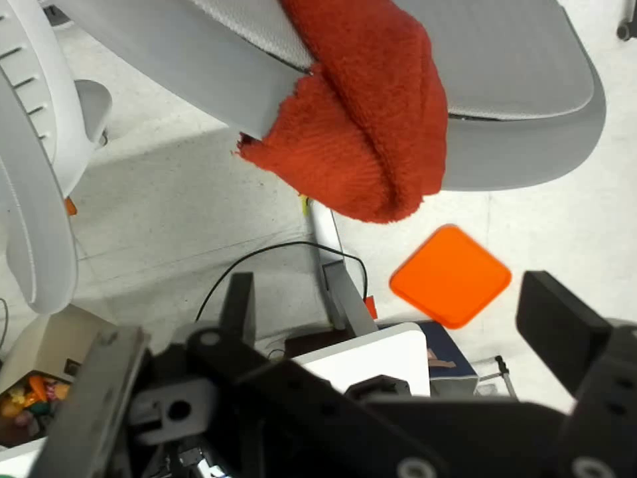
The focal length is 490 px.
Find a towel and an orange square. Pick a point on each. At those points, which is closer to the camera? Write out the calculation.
Towel: at (369, 105), depth ≈ 26.0 cm
Orange square: at (450, 275), depth ≈ 163.4 cm
Compare the depths: 26.0 < 163.4
Answer: towel
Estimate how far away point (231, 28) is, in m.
0.261
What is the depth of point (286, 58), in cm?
27.4
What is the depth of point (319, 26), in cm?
27.6
